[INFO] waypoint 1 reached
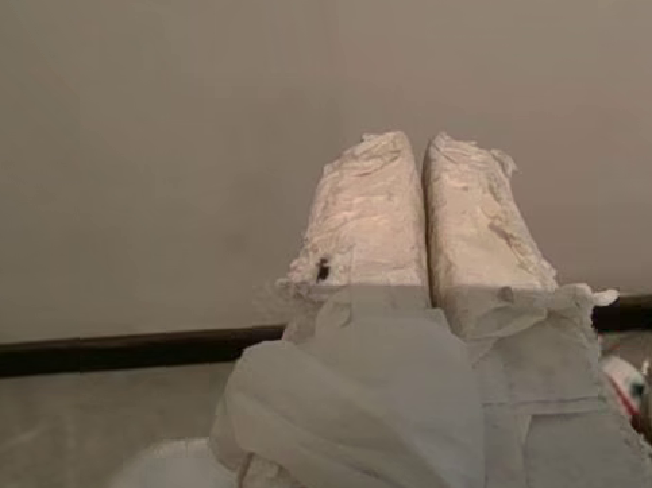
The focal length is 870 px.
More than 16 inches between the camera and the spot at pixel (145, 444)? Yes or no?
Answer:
yes
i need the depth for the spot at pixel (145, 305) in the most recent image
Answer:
~33.1 inches
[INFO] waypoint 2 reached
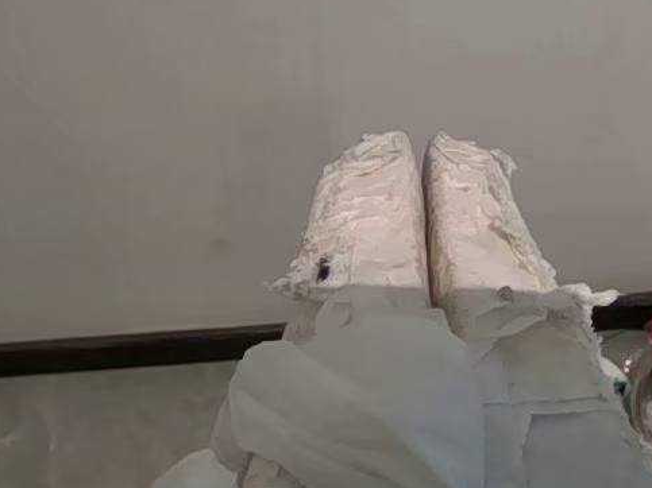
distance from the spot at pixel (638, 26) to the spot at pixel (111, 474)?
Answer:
~23.8 inches
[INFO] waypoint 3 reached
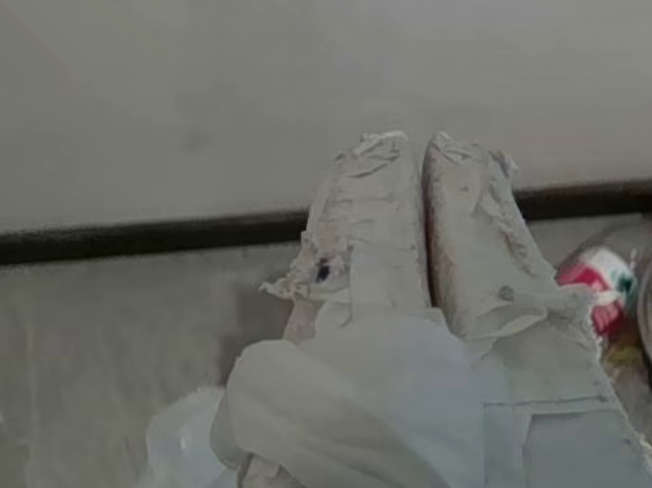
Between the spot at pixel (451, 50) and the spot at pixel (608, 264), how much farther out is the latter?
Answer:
~4.4 inches
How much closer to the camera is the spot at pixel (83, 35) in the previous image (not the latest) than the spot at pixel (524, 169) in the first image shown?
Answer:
4.6 inches
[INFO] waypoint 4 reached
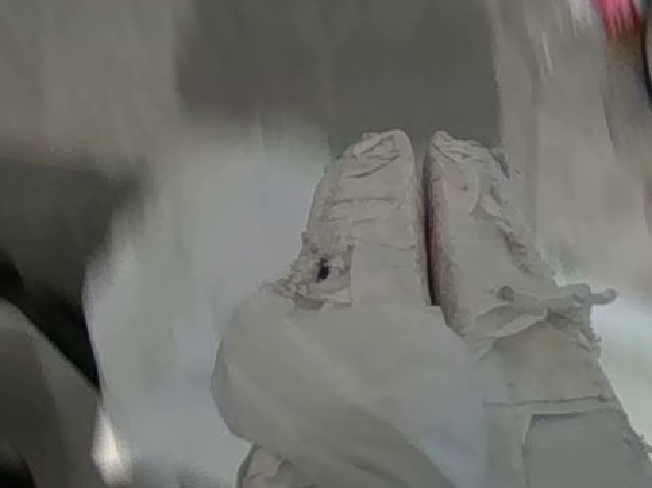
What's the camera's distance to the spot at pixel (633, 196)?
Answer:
~30.6 inches
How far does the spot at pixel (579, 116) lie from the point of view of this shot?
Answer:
~30.5 inches
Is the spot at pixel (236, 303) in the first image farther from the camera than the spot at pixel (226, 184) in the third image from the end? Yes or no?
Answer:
yes
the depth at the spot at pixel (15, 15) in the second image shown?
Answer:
~22.4 inches
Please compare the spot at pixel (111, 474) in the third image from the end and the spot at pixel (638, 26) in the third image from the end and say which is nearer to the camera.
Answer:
the spot at pixel (638, 26) in the third image from the end
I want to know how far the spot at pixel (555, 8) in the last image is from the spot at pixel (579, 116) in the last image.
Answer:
~3.9 inches
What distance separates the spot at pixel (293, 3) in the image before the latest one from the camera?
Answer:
~22.4 inches
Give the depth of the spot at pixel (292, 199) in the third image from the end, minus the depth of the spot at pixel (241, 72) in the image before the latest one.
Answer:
3.8 inches
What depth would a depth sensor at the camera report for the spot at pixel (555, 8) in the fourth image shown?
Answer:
~30.3 inches
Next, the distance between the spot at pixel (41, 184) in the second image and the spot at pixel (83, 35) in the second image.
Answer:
~6.2 inches
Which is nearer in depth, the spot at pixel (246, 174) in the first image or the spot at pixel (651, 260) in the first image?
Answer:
the spot at pixel (246, 174) in the first image
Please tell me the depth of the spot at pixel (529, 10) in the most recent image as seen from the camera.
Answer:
~30.4 inches
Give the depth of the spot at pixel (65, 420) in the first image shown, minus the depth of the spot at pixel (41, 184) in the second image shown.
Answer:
7.0 inches
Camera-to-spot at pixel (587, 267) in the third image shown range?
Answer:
~29.1 inches
